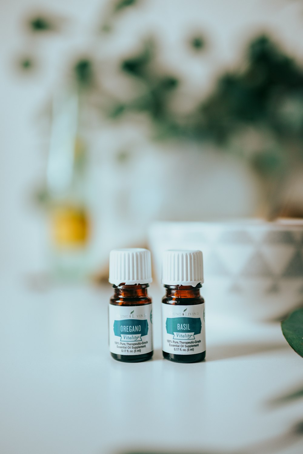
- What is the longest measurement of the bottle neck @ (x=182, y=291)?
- 17 millimetres.
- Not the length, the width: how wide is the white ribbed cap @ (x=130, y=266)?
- 22 millimetres.
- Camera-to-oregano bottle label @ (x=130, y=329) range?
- 282 millimetres.
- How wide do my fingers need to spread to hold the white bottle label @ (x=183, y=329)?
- 22 millimetres.
